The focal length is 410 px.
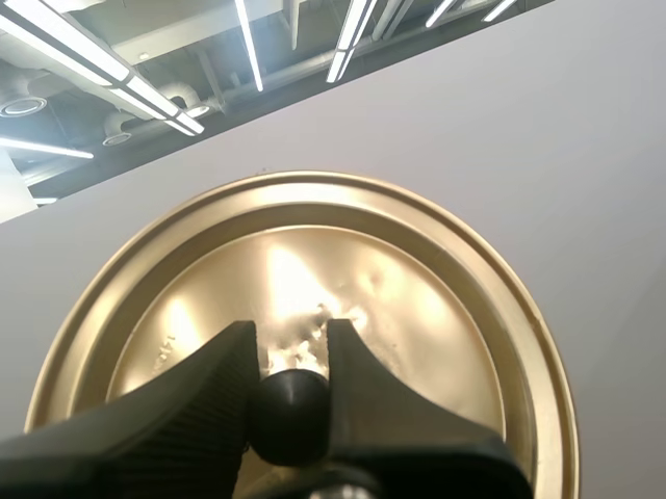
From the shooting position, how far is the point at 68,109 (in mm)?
3821

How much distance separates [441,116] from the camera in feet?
1.519

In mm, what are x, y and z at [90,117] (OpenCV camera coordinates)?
(-2418, -1261, 3869)

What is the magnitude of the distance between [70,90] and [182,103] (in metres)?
0.961

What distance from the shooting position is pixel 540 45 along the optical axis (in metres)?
0.466

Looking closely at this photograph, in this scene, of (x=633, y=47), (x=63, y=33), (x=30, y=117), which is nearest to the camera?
(x=633, y=47)

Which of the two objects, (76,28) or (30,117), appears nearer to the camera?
(76,28)

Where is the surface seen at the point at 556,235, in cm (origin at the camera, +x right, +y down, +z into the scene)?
(27.0, -1.6, 50.3)

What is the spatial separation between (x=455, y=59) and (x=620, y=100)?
0.714 ft

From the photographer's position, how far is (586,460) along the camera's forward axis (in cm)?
55.2

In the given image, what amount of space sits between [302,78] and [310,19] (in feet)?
1.969

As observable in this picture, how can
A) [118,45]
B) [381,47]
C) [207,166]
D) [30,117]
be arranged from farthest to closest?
1. [381,47]
2. [30,117]
3. [118,45]
4. [207,166]

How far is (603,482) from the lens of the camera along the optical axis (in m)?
0.563

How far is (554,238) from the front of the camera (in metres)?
0.503

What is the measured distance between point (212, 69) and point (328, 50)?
1.241 m

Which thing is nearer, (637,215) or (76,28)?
(637,215)

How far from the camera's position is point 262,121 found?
17.14 inches

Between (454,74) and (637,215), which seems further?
(637,215)

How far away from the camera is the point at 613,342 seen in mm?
534

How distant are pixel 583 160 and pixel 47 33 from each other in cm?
249.6

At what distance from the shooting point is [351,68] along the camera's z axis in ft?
15.306

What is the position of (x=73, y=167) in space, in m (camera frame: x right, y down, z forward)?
(-2.629, -0.793, 3.945)

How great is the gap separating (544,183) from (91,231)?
0.524m
